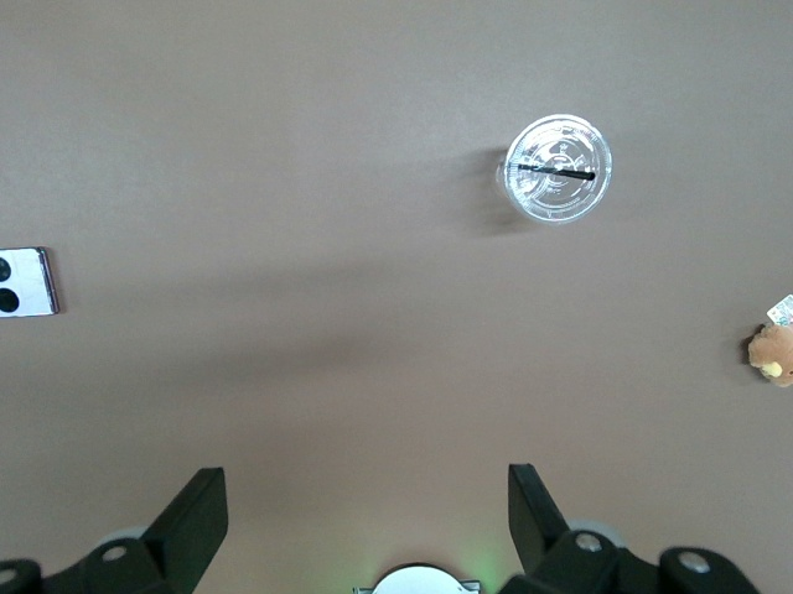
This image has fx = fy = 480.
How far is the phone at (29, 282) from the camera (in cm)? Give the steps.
Real span ≈ 8.8 cm
Edge pixels: (29, 248), (29, 316)
Apparent span = 316 − 248 = 68 px
Depth = focal length × real span ÷ apparent span = 480 × 8.8 ÷ 68 = 62.1 cm
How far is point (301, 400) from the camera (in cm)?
64.8
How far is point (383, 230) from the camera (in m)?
0.595
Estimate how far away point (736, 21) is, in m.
0.536
